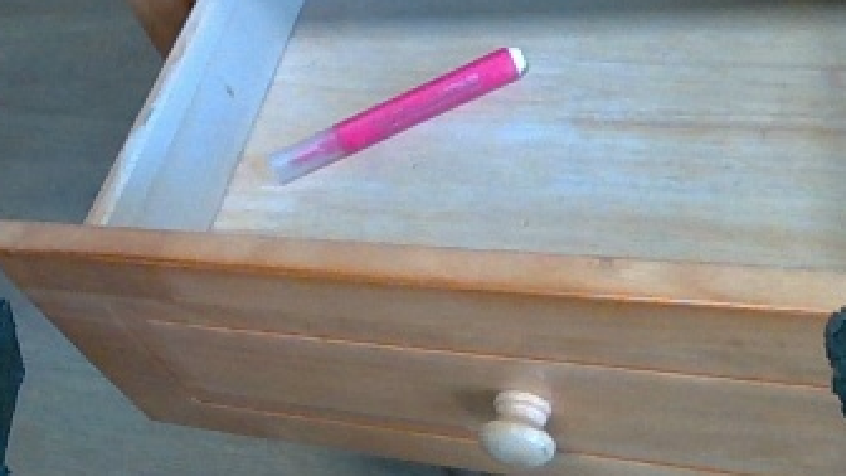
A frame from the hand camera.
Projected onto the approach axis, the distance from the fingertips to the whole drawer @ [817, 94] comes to 29.4 cm.
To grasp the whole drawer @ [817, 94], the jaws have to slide right.
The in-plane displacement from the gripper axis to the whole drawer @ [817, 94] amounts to 19.9 cm to the right and 14.1 cm down.
